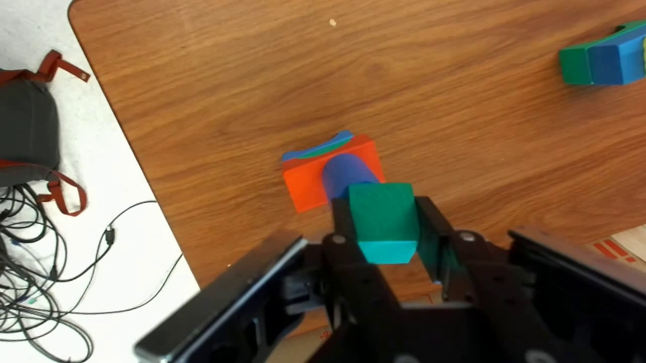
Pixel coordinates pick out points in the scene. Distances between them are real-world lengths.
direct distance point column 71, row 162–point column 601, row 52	118.2 cm.
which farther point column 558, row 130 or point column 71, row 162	Point column 71, row 162.
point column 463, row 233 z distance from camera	13.0 cm.
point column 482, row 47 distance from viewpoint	29.5 cm.
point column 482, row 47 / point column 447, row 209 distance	13.9 cm.
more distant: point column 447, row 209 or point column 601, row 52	Point column 447, row 209.
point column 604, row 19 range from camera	29.4 cm.
